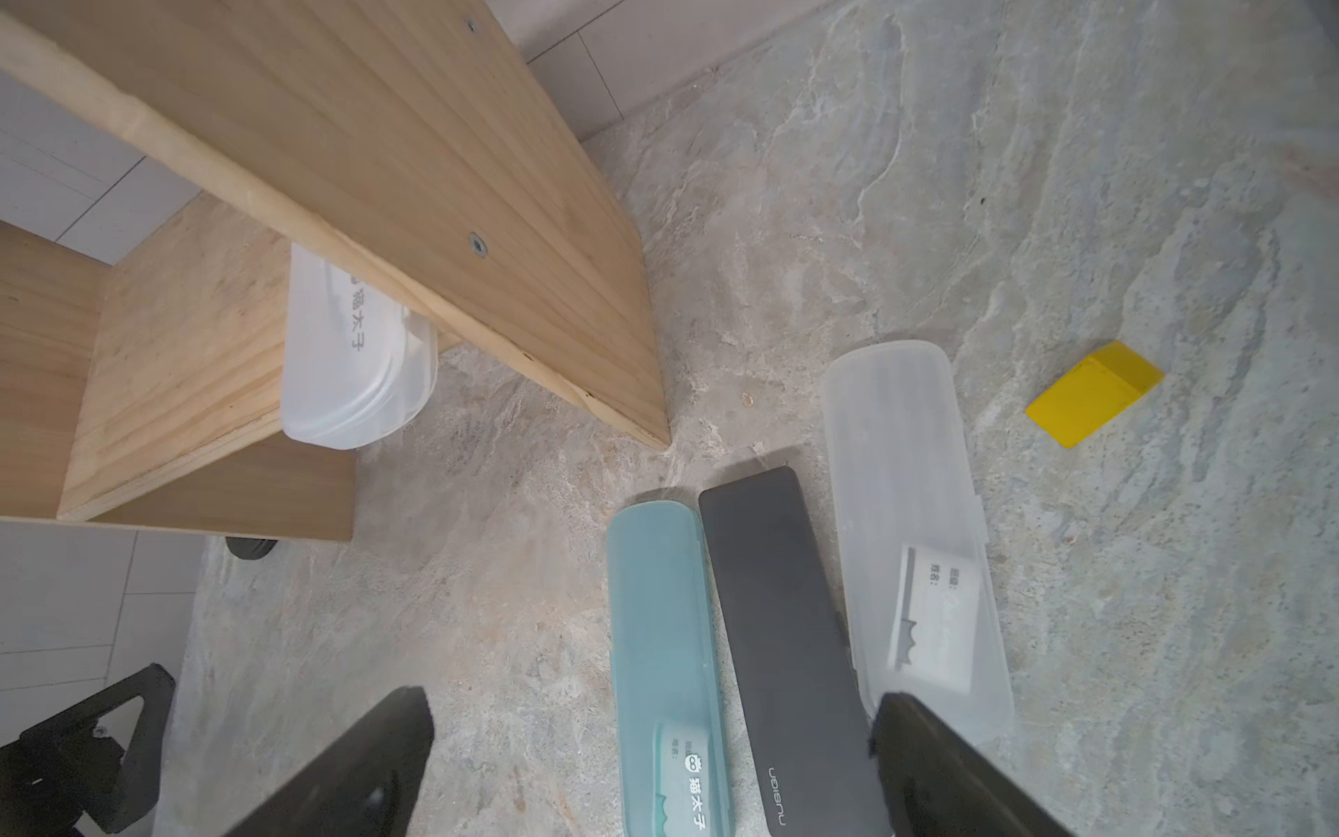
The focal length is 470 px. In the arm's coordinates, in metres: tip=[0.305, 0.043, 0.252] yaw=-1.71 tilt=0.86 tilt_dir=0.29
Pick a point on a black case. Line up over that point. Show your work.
Black case: pixel (806, 719)
Where the gripper would land: (810, 638)
Gap right in the image ≈ -0.006 m
Gap up in the image ≈ -0.043 m
Image right, in the arm's axes = (cos(yaw), sin(yaw)) = (cos(-1.71), sin(-1.71)) = (-0.139, -0.990)
Image up, in the arm's axes = (-sin(yaw), cos(yaw)) = (0.990, -0.139)
Move = gap right × image right + gap up × image up = -0.006 × (-0.139, -0.990) + (-0.043) × (0.990, -0.139) = (-0.042, 0.012) m
Goal = tip + move = (0.305, 0.043) + (-0.042, 0.012) = (0.263, 0.055) m
Distance to move = √((-0.042)² + 0.012²) = 0.044 m
Already lined up (within 0.02 m)? 0.044 ≥ 0.02, so no
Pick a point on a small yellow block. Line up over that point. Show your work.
Small yellow block: pixel (1113, 376)
Where the gripper would land: (810, 638)
Gap right in the image ≈ 0.164 m
Gap up in the image ≈ 0.125 m
Image right, in the arm's axes = (cos(yaw), sin(yaw)) = (cos(-1.71), sin(-1.71)) = (-0.139, -0.990)
Image up, in the arm's axes = (-sin(yaw), cos(yaw)) = (0.990, -0.139)
Move = gap right × image right + gap up × image up = 0.164 × (-0.139, -0.990) + 0.125 × (0.990, -0.139) = (0.101, -0.180) m
Goal = tip + move = (0.305, 0.043) + (0.101, -0.180) = (0.406, -0.137) m
Distance to move = √(0.101² + (-0.180)²) = 0.206 m
Already lined up (within 0.02 m)? 0.206 ≥ 0.02, so no
